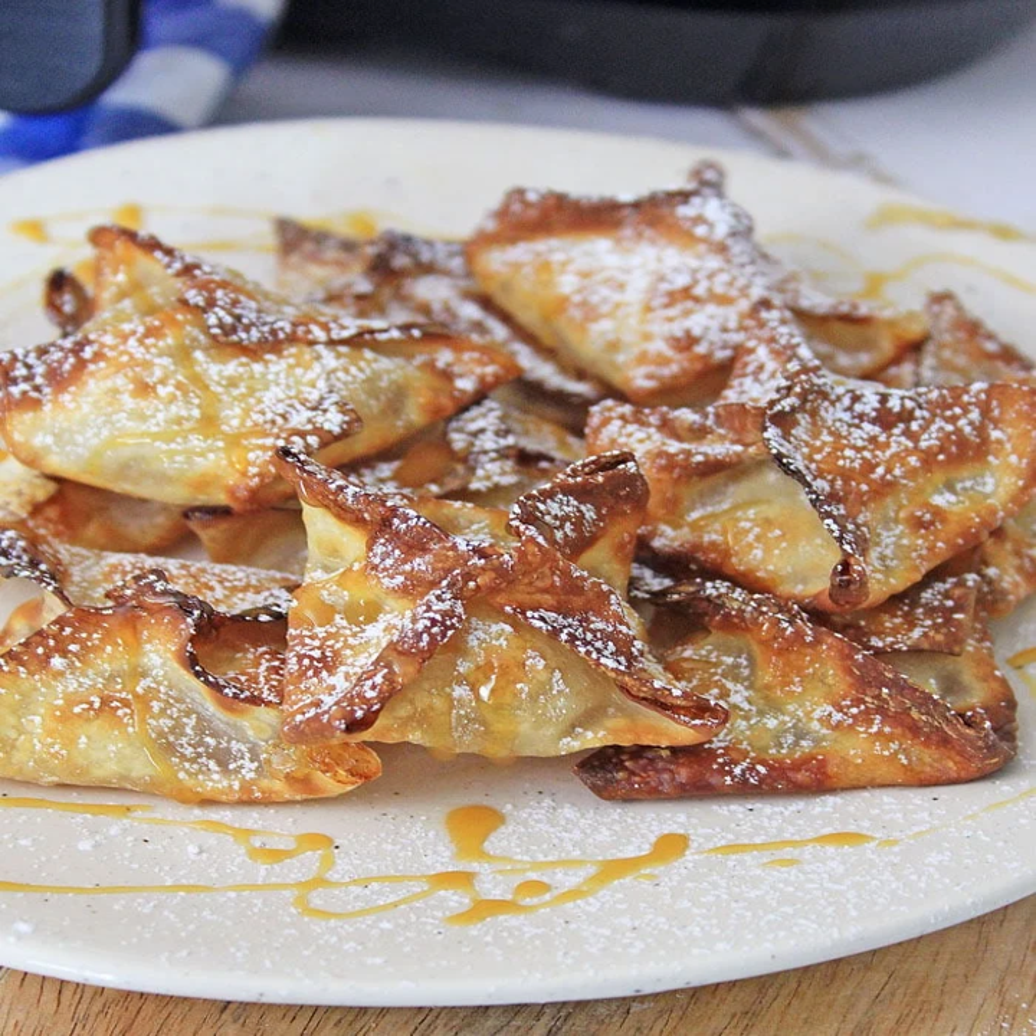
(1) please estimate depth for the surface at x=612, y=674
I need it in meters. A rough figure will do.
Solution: 0.30m.
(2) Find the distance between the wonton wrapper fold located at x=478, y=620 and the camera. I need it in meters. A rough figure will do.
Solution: 0.31m.
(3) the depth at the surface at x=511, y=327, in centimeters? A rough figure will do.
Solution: 41cm.
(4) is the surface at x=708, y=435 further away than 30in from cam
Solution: No.
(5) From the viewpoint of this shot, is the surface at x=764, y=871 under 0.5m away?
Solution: Yes.
